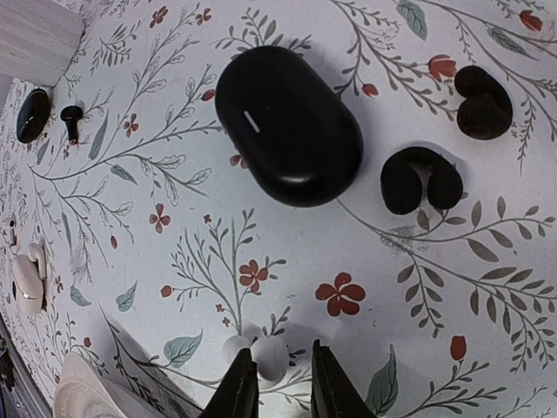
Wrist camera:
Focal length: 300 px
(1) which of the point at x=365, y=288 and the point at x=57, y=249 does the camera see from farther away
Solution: point at x=57, y=249
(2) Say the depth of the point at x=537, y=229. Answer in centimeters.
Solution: 8
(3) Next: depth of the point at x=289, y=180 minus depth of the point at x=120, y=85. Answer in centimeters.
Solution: -7
